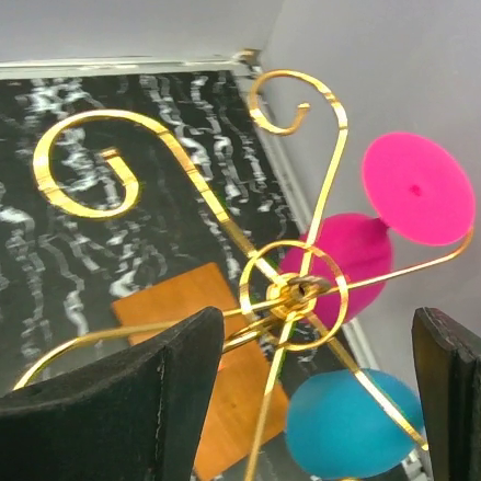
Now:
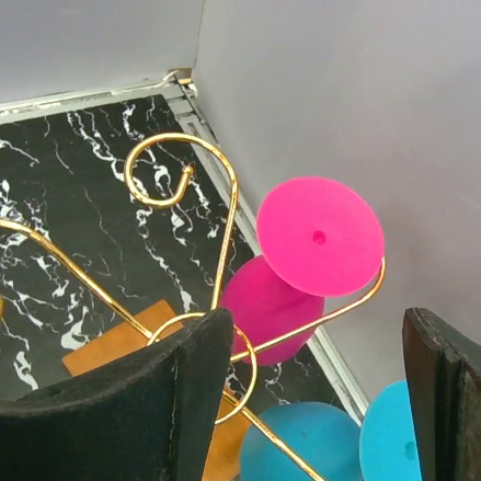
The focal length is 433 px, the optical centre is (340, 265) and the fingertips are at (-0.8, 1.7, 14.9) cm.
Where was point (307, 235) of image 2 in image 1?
[405, 186]
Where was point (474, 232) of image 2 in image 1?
out of view
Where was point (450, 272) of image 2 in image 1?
out of view
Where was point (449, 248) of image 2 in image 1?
out of view
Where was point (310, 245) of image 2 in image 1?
[408, 196]
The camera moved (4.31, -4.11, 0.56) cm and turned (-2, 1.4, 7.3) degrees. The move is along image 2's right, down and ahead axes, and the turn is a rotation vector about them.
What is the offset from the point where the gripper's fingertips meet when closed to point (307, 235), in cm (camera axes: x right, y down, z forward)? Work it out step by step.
Same point in image 1: (405, 186)
Lens distortion: small
Without the rotation = (405, 186) rotated by (2, -1.4, -7.3) degrees = (383, 164)
Parallax in x = 383 - 307 = 76 px
Pixels from centre = 383 - 340 = 43 px
Depth = (focal length * move right - pixels from centre * move ahead) / parallax = (433 * 4.31 - 43 * 0.56) / 76 = (1866.23 - 24.08) / 76 = 1842.15 / 76 = 24.2 cm
Right of the camera = (x - centre x) * depth / focal length = (307 - 340) * 24.2 / 433 = -1.8 cm
Down from the camera = (y - centre y) * depth / focal length = (235 - 265) * 24.2 / 433 = -1.7 cm
From the fingertips = (right, down, depth) - fingertips = (-1.8, -1.7, 24.2) - (-0.8, 1.7, 14.9) = (-1.0, -3.4, 9.3) cm
Is that point where the fingertips would close? no
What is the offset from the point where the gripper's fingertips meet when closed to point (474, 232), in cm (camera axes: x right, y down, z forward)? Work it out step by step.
Same point in image 1: out of view, so can't triangulate
Depth by eye: about 33.8 cm
Right of the camera = (x - centre x) * depth / focal length = (474 - 340) * 33.8 / 433 = 10.5 cm
Down from the camera = (y - centre y) * depth / focal length = (232 - 265) * 33.8 / 433 = -2.6 cm
From the fingertips = (right, down, depth) - fingertips = (10.5, -2.6, 33.8) - (-0.8, 1.7, 14.9) = (11.3, -4.3, 18.9) cm
Is that point where the fingertips would close? no
